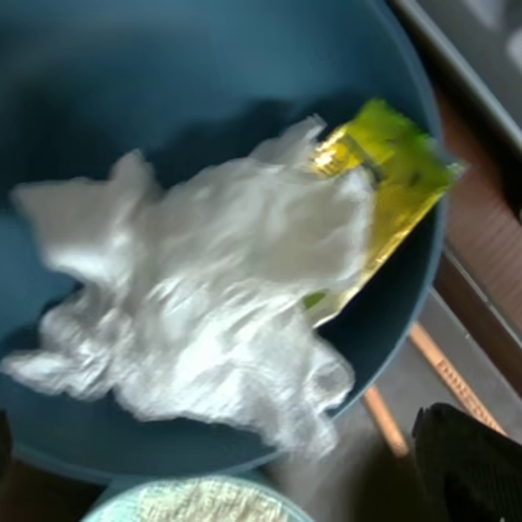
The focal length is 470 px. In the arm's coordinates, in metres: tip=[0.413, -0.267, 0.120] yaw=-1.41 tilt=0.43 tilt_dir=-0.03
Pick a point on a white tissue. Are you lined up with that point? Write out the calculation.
White tissue: at (181, 332)
Going straight down, the gripper lands at: (192, 352)
Offset right in the picture ~ -0.004 m
Offset up in the picture ~ 0.007 m
Picture right, in the arm's axes = (cos(yaw), sin(yaw)) = (cos(-1.41), sin(-1.41)) = (0.160, -0.987)
Picture up, in the arm's axes = (-sin(yaw), cos(yaw)) = (0.987, 0.160)
Move = offset right * picture right + offset up * picture up = -0.004 * (0.160, -0.987) + 0.007 * (0.987, 0.160) = (0.006, 0.005) m
Target = tip + move = (0.413, -0.267) + (0.006, 0.005) = (0.419, -0.262) m
Distance to move = sqrt(0.006**2 + 0.005**2) = 0.008 m
Lined up (within 0.02 m)? 0.008 < 0.02, so yes
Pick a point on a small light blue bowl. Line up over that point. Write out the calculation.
Small light blue bowl: at (23, 87)
Going straight down, the gripper lands at: (192, 352)
Offset right in the picture ~ -0.069 m
Offset up in the picture ~ 0.101 m
Picture right, in the arm's axes = (cos(yaw), sin(yaw)) = (cos(-1.41), sin(-1.41)) = (0.160, -0.987)
Picture up, in the arm's axes = (-sin(yaw), cos(yaw)) = (0.987, 0.160)
Move = offset right * picture right + offset up * picture up = -0.069 * (0.160, -0.987) + 0.101 * (0.987, 0.160) = (0.089, 0.084) m
Target = tip + move = (0.413, -0.267) + (0.089, 0.084) = (0.502, -0.183) m
Distance to move = sqrt(0.089**2 + 0.084**2) = 0.122 m
Lined up already (within 0.02 m)? 0.122 >= 0.02, so no
